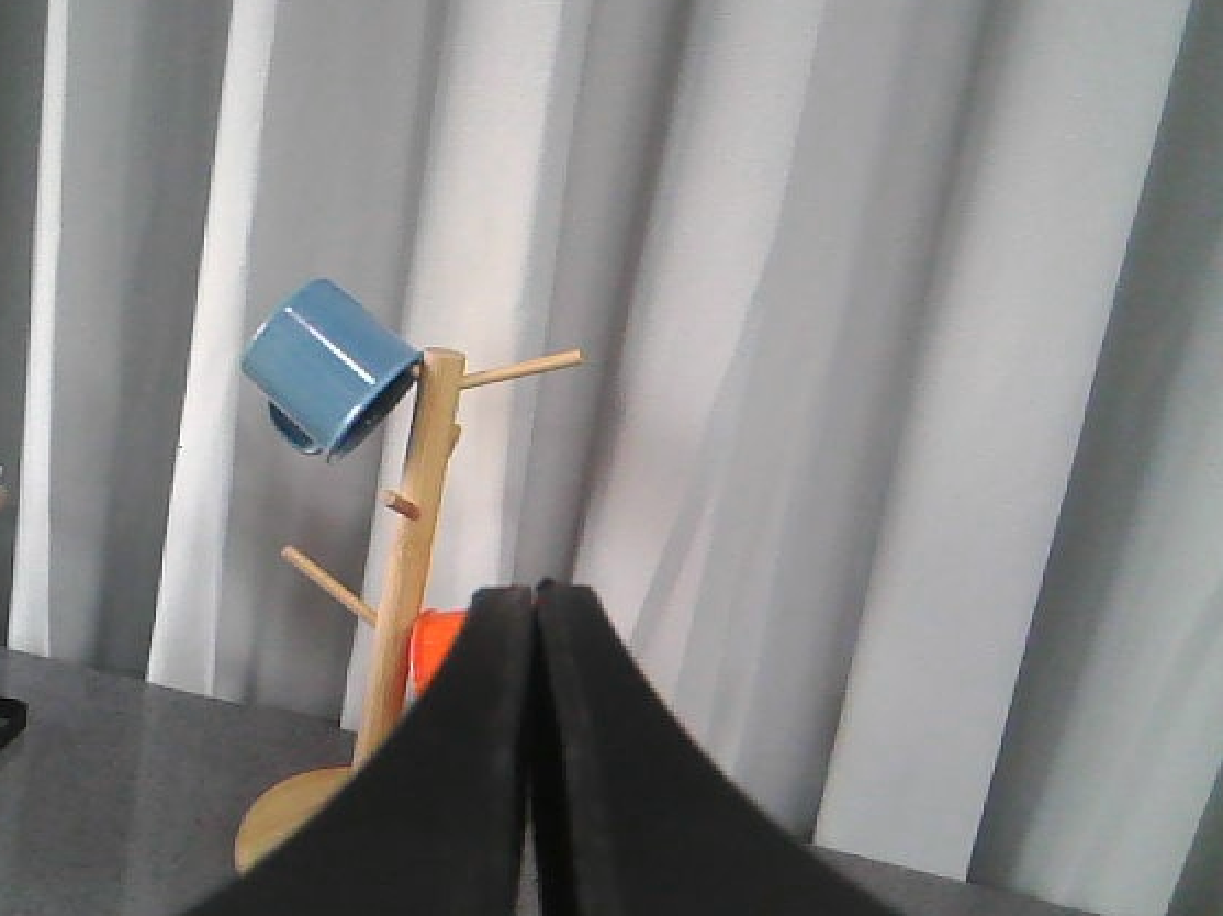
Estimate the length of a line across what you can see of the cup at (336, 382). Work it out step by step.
Real size ≈ 7.4 cm
Edges: (264, 324), (381, 418)
Apparent size = √((381 - 264)² + (418 - 324)²) = 150 px
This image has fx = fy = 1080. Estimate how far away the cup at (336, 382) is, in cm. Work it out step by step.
Depth = focal length · real size / apparent size = 1080 · 7.4 / 150 = 53.3 cm
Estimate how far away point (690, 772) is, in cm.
7.7
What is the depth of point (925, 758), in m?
0.66
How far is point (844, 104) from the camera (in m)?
0.58
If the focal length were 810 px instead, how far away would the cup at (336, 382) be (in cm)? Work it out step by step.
Depth = focal length · real size / apparent size = 810 · 7.4 / 150 = 40.0 cm
